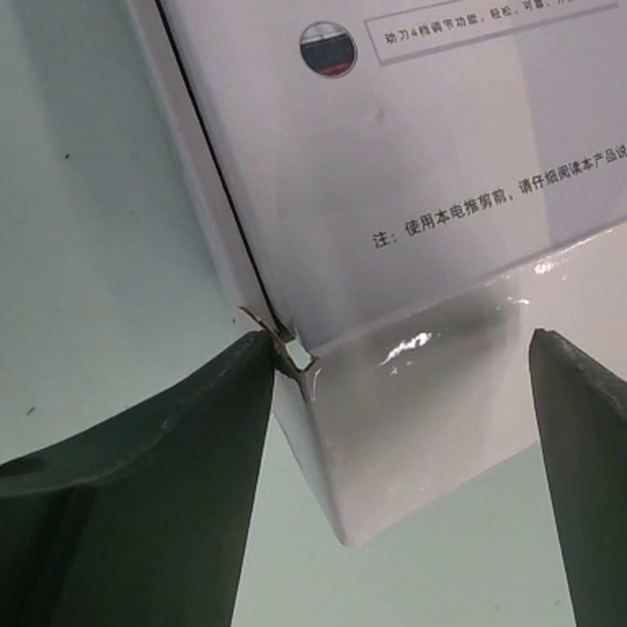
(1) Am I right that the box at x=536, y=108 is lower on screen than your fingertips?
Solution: No.
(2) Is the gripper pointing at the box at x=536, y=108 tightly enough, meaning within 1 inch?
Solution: No.
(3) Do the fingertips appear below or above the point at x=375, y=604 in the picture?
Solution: Above.
